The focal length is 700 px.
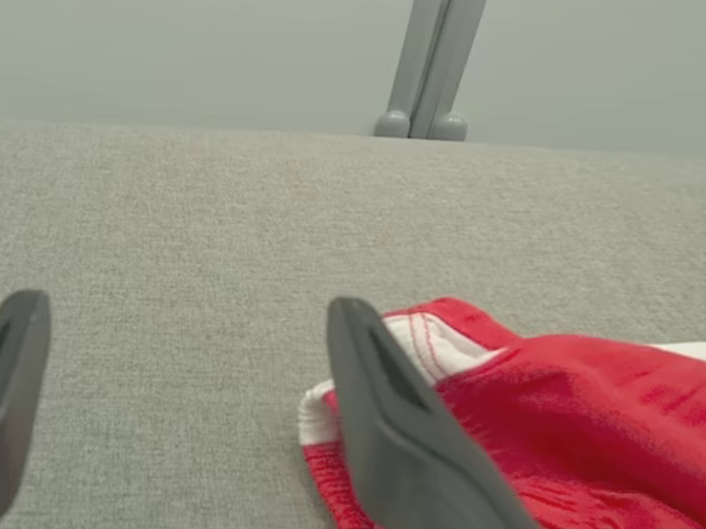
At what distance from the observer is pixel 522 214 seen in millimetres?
396

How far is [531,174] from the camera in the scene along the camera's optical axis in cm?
44.9

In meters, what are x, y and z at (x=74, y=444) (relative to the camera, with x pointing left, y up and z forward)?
(0.086, -0.057, 0.207)

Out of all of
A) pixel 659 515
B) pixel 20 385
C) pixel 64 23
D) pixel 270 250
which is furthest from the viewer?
pixel 64 23

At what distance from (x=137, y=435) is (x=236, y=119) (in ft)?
2.117

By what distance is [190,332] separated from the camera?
0.852 ft

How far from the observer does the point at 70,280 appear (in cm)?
26.8

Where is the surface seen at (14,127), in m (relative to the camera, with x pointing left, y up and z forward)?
(0.200, 0.085, 0.389)

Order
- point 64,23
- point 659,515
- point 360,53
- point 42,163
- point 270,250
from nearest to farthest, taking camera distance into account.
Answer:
1. point 659,515
2. point 270,250
3. point 42,163
4. point 64,23
5. point 360,53

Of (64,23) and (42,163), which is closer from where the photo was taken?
(42,163)

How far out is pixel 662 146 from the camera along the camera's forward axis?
969 mm

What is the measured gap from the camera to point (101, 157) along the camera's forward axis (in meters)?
0.368

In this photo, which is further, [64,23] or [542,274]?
[64,23]

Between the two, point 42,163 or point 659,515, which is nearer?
point 659,515

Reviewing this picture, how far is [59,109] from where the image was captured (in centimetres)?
74.5

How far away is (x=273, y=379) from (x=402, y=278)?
9.1cm

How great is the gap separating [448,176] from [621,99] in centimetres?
56.7

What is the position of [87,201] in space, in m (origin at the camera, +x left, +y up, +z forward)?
(0.127, 0.031, 0.322)

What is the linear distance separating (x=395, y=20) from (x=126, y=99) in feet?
1.011

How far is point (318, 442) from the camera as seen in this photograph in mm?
222

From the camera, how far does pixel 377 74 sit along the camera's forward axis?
2.723 ft

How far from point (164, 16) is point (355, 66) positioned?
22.2 centimetres

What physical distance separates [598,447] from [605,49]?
0.756 meters
